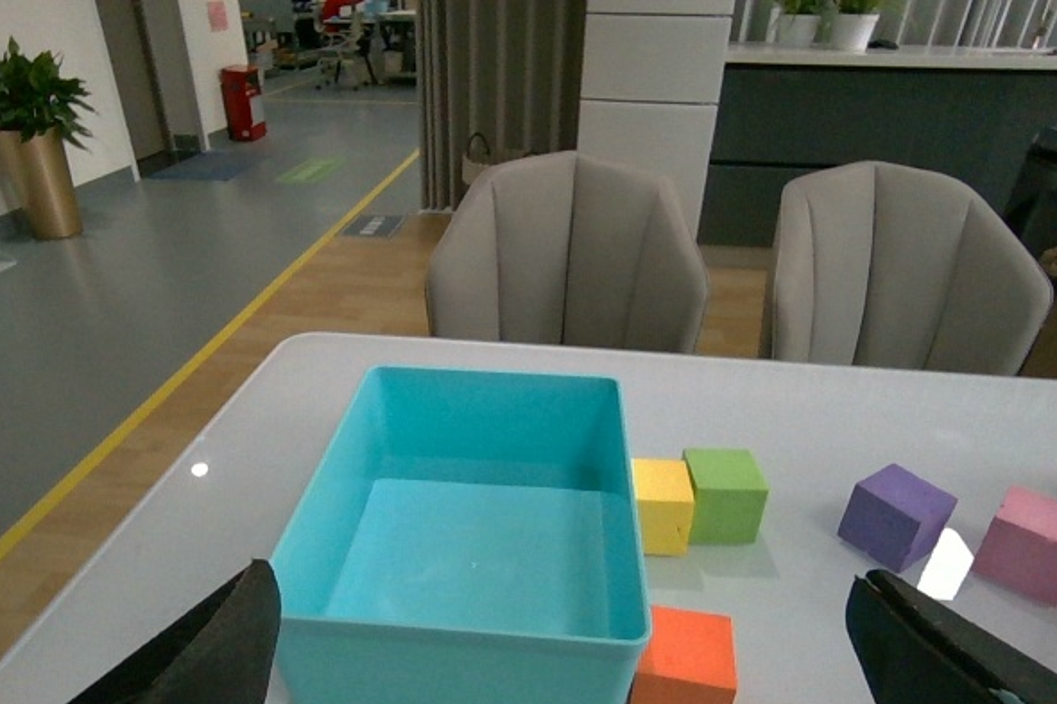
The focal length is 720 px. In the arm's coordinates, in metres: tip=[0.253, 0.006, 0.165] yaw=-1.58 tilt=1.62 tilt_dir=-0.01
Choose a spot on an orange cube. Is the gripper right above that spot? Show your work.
Orange cube: pixel (683, 690)
Where the gripper would land: below the picture
Gap right in the picture ≈ 0.114 m
Gap up in the picture ≈ 0.234 m
Picture right, in the arm's axes = (cos(yaw), sin(yaw)) = (cos(-1.58), sin(-1.58)) = (-0.009, -1.000)
Picture up, in the arm's axes = (-sin(yaw), cos(yaw)) = (1.000, -0.009)
Move = gap right · picture right + gap up · picture up = 0.114 · (-0.009, -1.000) + 0.234 · (1.000, -0.009) = (0.233, -0.116) m
New position = tip + move = (0.253, 0.006) + (0.233, -0.116) = (0.486, -0.110) m
Length of the move = √(0.233² + (-0.116)²) = 0.260 m
Lined up (within 0.02 m)? 0.260 ≥ 0.02, so no
